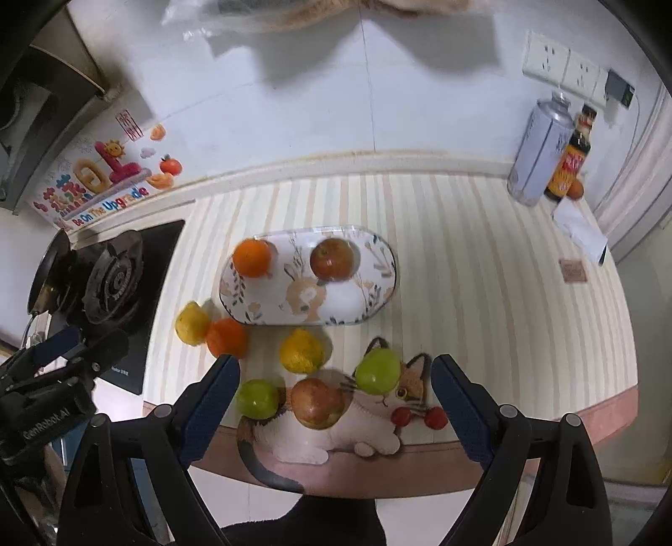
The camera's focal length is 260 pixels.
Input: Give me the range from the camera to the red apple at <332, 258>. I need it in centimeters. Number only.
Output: 34.8
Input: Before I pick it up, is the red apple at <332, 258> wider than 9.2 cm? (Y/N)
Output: N
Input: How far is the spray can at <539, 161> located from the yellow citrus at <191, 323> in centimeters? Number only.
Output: 63.6
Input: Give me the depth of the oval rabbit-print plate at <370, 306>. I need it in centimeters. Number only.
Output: 35.6
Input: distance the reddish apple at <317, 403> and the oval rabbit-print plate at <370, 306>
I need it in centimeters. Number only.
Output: 15.0
